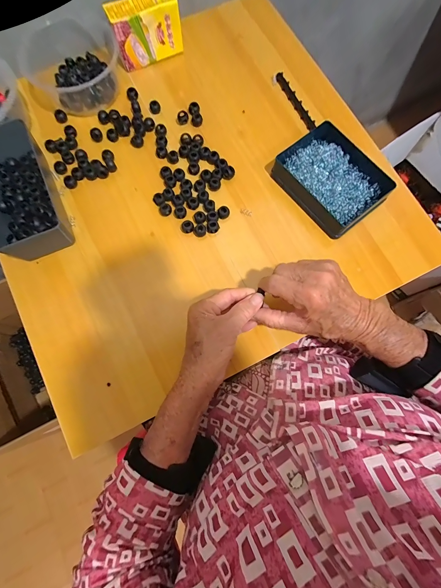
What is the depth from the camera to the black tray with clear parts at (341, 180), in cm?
37.1
